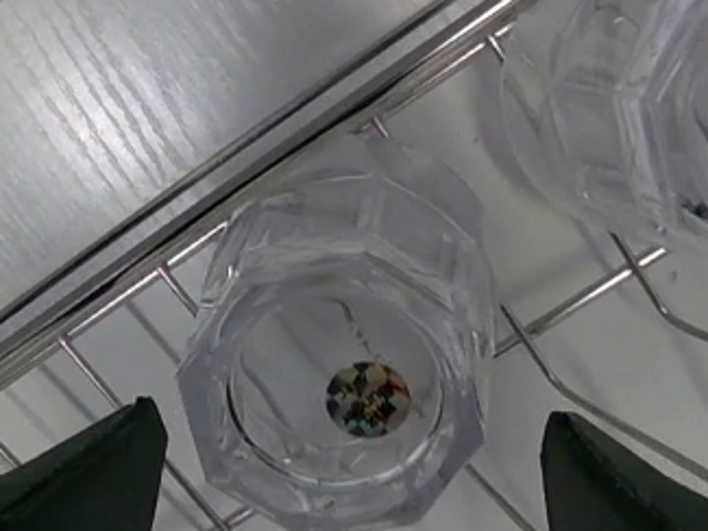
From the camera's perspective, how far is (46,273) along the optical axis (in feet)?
0.732

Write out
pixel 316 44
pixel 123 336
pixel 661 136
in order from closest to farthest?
1. pixel 661 136
2. pixel 316 44
3. pixel 123 336

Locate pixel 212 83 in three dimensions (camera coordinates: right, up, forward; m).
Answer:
(-0.034, 0.044, 0.210)

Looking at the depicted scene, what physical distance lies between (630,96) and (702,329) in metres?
0.130

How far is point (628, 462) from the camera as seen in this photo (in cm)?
11.3

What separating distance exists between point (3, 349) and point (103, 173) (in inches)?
2.22

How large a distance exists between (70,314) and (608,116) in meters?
0.152

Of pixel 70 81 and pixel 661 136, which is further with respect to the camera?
pixel 70 81

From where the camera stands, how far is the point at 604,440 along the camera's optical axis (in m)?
0.124

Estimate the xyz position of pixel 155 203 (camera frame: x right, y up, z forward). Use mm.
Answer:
(-50, 15, 218)

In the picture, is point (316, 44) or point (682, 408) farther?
point (682, 408)

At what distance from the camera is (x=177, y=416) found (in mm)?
236

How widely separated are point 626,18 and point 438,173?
87 mm

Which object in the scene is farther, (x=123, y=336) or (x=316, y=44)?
(x=123, y=336)

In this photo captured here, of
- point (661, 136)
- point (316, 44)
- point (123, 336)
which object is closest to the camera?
point (661, 136)

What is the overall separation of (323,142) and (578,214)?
68 millimetres

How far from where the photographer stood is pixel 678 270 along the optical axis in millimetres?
227

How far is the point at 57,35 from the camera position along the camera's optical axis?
0.677 ft

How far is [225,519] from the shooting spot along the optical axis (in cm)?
24.5

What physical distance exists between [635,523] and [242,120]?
0.484 feet

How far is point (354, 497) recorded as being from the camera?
0.134m

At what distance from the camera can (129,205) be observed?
218 millimetres

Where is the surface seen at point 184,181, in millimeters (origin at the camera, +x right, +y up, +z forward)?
(-42, 21, 217)
